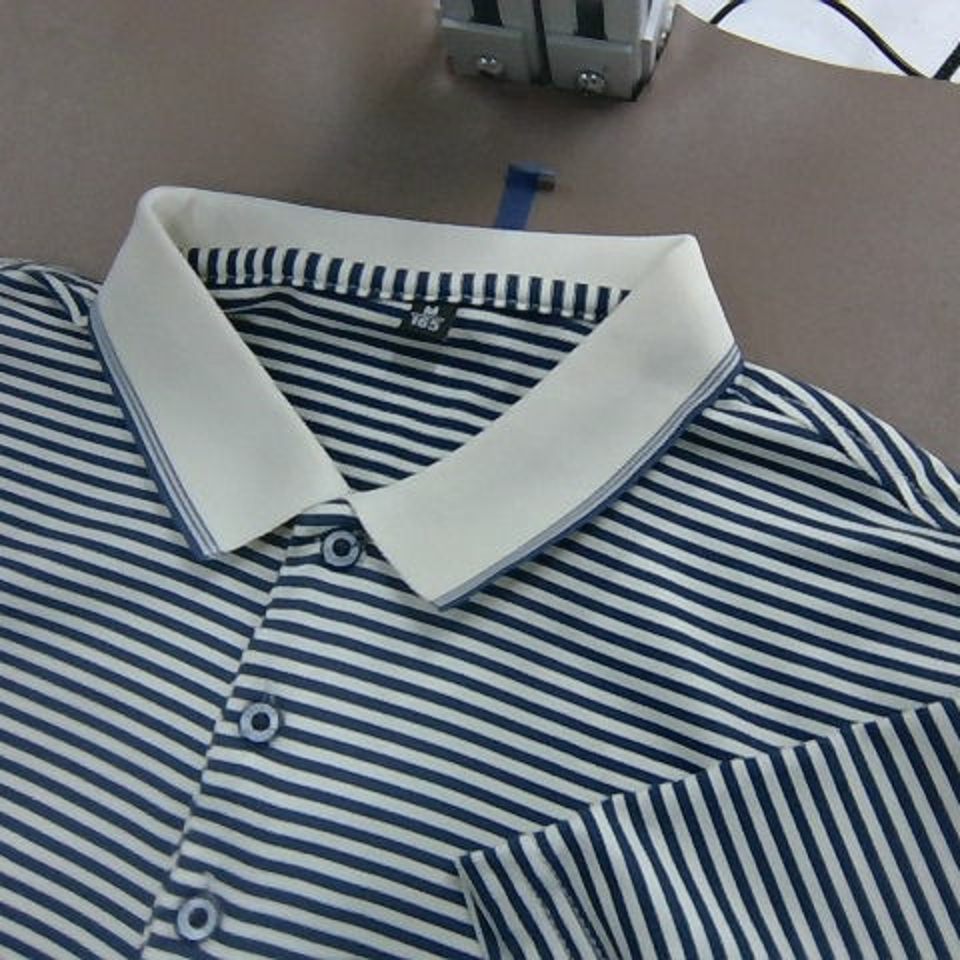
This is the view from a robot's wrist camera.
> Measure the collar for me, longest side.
0.167 metres
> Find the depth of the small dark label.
0.271 metres
